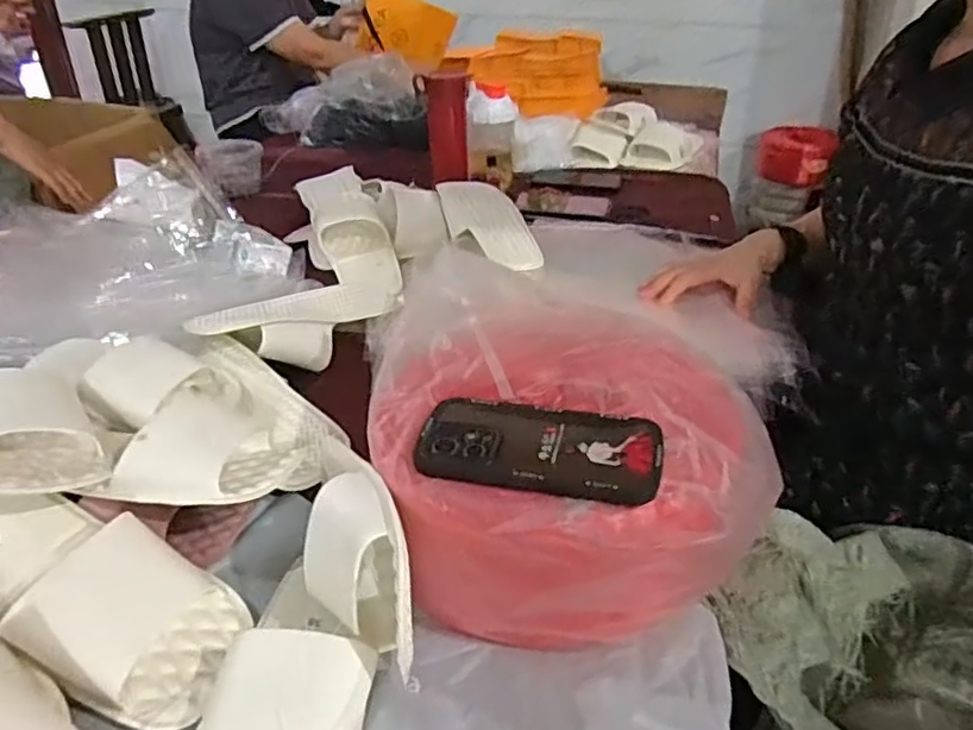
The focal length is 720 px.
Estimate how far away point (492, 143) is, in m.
1.227
